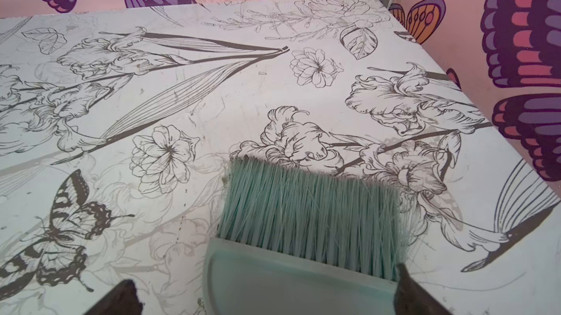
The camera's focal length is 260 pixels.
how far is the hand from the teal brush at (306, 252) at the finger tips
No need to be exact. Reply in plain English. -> Roughly 3 inches.
